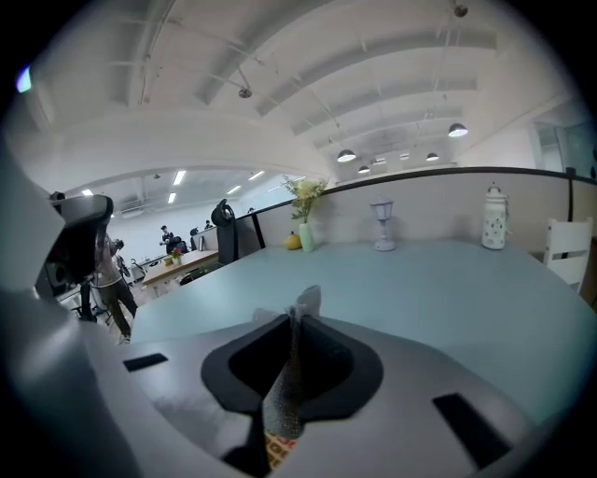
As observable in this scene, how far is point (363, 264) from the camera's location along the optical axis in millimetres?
382

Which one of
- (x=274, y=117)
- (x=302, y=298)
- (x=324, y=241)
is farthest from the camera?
(x=274, y=117)

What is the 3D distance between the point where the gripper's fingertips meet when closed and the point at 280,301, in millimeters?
217

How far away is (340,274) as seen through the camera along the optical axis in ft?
1.20

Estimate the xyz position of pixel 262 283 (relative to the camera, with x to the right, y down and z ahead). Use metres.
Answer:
(-0.111, 0.125, 0.412)

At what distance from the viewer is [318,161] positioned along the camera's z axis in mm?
5051

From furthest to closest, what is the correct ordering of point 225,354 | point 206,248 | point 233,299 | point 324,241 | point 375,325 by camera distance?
point 206,248 → point 324,241 → point 233,299 → point 375,325 → point 225,354

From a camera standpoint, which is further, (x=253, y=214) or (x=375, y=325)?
(x=253, y=214)

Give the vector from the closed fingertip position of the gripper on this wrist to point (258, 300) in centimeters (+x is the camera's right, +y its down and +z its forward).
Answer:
(-9.1, 8.8, 21.7)

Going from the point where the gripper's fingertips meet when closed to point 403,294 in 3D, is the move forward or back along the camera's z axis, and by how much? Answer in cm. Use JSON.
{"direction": "forward", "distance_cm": 11.6}

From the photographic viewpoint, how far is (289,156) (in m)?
3.72

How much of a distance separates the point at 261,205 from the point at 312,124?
10.743 feet

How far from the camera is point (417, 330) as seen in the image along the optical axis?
5.59 inches

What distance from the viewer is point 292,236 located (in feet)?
2.31

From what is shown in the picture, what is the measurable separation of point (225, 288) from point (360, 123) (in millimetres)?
5531

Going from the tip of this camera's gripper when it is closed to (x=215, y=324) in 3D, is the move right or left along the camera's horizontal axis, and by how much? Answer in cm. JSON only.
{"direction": "left", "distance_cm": 17.3}

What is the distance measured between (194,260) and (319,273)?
47.00 inches

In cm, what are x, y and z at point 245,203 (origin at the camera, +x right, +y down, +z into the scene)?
(-211.1, -157.4, 525.7)

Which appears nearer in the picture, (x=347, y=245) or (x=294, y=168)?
(x=347, y=245)

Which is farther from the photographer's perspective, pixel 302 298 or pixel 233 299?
pixel 233 299

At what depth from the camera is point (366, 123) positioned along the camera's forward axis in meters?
3.52

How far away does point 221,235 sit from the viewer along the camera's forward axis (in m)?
1.03

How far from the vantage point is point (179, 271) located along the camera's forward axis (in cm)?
94.5

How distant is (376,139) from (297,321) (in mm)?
6330

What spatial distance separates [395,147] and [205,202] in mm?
7400

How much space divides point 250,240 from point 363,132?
522.7 centimetres

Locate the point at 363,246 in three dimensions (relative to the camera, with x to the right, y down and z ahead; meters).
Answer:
(0.252, 0.017, 0.520)
